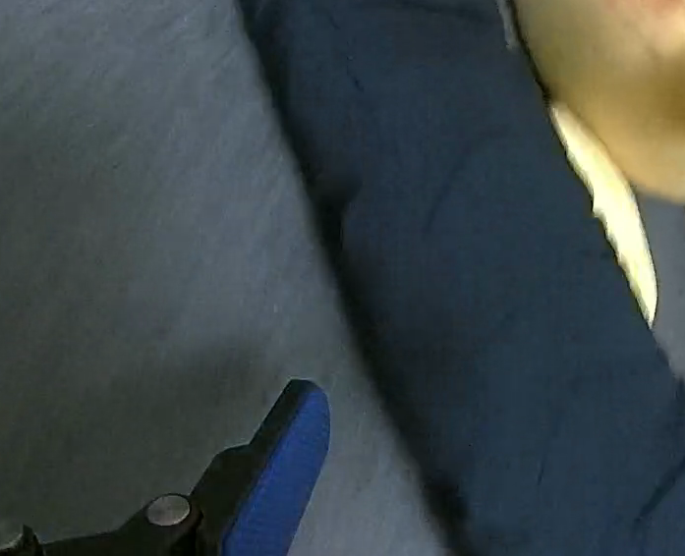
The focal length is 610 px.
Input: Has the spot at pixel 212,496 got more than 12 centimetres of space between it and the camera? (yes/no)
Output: No
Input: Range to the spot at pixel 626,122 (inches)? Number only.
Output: 8.8
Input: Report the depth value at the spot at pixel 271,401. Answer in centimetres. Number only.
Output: 14.1
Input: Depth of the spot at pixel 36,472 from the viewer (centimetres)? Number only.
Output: 10.1
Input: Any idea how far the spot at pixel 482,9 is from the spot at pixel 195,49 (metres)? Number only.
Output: 0.104
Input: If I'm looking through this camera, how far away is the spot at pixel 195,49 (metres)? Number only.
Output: 0.136
